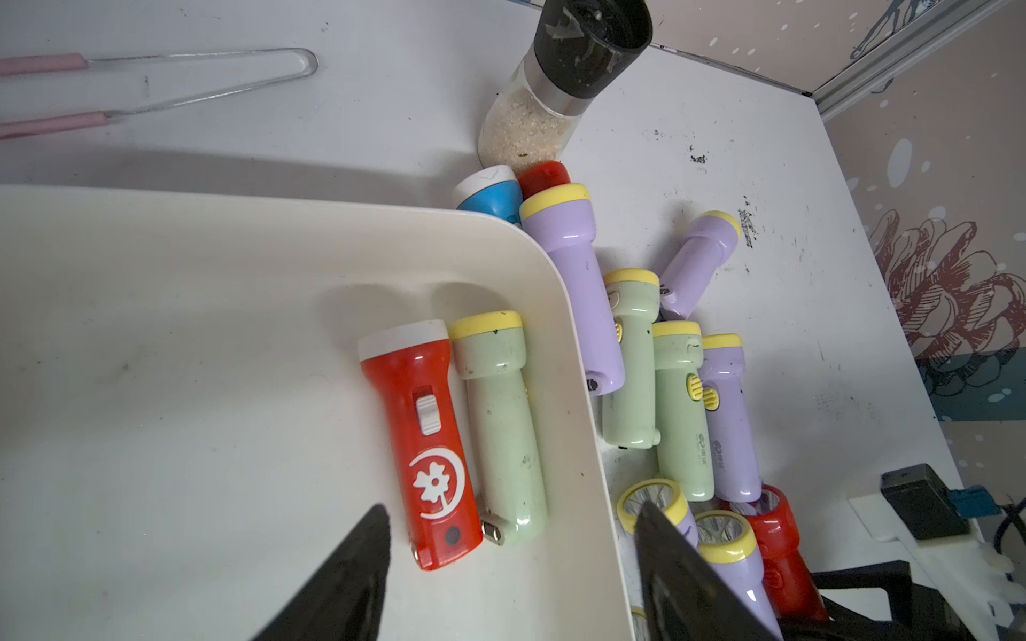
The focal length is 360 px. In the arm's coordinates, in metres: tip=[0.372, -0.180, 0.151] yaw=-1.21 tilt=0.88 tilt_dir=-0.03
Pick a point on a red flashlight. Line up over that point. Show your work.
Red flashlight: at (404, 354)
Where the gripper would land: (428, 483)
Gap right in the picture ≈ -0.019 m
Gap up in the picture ≈ 0.056 m
Picture right, in the arm's axes = (cos(yaw), sin(yaw)) = (cos(-1.21), sin(-1.21)) = (0.353, -0.936)
Picture up, in the arm's axes = (-sin(yaw), cos(yaw)) = (0.936, 0.353)
Move = gap right × picture right + gap up × picture up = -0.019 × (0.353, -0.936) + 0.056 × (0.936, 0.353) = (0.046, 0.038) m
New position = tip + move = (0.372, -0.180) + (0.046, 0.038) = (0.418, -0.142) m
Distance to move = √(0.046² + 0.038²) = 0.060 m
Lined up before moving (within 0.02 m)? 0.060 ≥ 0.02, so no
